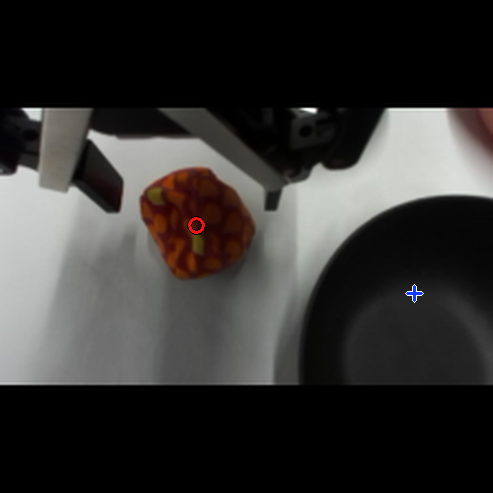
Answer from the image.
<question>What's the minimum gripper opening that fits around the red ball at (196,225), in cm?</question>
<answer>5.2 centimeters</answer>
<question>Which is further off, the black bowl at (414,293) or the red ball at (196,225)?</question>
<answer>the black bowl</answer>
